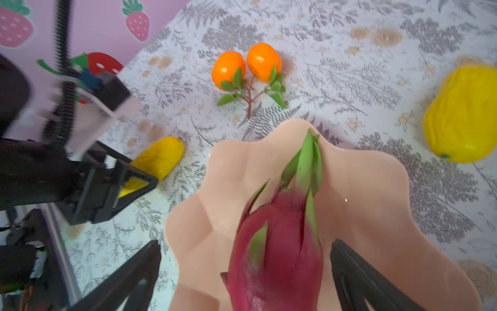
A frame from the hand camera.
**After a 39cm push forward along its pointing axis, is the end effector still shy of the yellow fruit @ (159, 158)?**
No.

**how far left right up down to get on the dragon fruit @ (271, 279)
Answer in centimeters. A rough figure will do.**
Right: 2cm; down: 5cm.

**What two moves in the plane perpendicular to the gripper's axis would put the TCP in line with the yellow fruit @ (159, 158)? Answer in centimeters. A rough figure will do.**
Left: 13cm; down: 4cm.

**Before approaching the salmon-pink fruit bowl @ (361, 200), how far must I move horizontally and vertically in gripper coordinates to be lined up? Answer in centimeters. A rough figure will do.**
Right: 12cm; down: 4cm.

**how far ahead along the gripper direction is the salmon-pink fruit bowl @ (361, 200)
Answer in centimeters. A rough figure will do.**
8cm.

